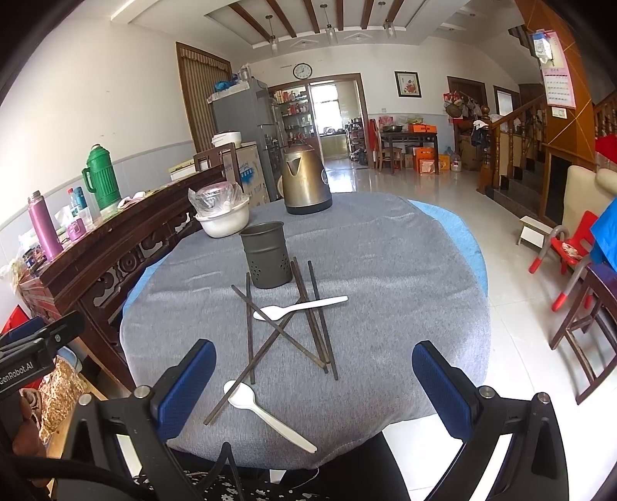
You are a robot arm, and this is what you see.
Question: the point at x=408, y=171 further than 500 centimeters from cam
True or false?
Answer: false

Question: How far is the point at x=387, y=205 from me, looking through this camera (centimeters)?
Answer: 66.5 centimeters

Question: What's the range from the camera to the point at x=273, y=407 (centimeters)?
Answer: 22.0 centimeters

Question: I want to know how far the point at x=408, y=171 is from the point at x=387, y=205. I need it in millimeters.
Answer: 3757 millimeters

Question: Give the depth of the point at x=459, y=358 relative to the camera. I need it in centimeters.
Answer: 23.2 centimeters

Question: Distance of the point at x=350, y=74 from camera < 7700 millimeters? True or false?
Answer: true

